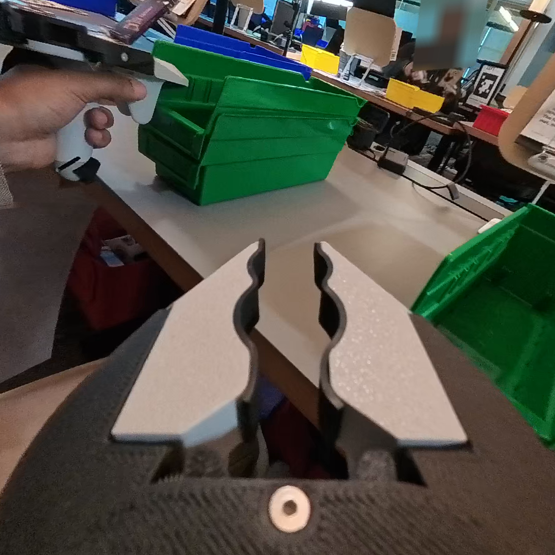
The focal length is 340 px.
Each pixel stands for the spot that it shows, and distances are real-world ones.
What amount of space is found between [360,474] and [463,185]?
259.3 centimetres

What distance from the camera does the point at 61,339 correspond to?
3.249 ft

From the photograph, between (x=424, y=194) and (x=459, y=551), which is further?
(x=424, y=194)

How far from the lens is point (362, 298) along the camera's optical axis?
98 millimetres

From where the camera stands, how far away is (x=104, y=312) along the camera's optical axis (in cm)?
97.5

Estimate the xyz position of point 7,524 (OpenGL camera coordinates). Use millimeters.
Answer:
(-40, -37, -54)

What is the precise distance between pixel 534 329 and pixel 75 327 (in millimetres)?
1108

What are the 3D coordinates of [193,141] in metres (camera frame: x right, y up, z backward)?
(-0.079, 0.130, -0.325)

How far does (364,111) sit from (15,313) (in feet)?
2.860

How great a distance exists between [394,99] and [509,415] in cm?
226.5

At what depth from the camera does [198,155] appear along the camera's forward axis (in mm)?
329

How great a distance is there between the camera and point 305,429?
52.0 centimetres

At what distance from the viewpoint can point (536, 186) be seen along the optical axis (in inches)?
85.17

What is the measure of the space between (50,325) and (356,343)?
2.962ft

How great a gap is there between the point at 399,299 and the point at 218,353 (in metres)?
0.293

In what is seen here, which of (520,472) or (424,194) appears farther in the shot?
(424,194)

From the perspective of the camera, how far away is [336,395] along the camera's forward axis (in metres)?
0.071

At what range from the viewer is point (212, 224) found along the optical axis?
0.354 metres

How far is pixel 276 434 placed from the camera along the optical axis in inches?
22.52

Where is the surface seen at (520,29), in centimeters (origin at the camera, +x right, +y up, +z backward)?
(349.9, 355.7, -469.2)
